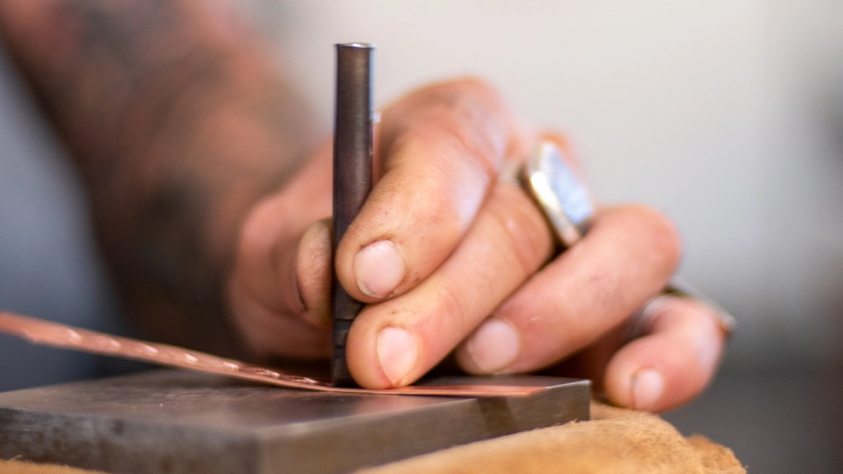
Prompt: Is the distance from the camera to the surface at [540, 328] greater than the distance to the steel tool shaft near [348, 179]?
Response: yep

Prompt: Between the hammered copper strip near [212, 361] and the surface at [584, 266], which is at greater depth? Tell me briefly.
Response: That would be the surface at [584, 266].

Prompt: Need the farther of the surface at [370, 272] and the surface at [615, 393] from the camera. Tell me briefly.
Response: The surface at [615, 393] is deeper.

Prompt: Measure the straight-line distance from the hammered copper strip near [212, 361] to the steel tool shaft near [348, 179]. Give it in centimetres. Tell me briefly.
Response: Estimated: 6 cm.

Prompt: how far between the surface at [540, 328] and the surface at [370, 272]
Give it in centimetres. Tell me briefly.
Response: Around 7 cm.

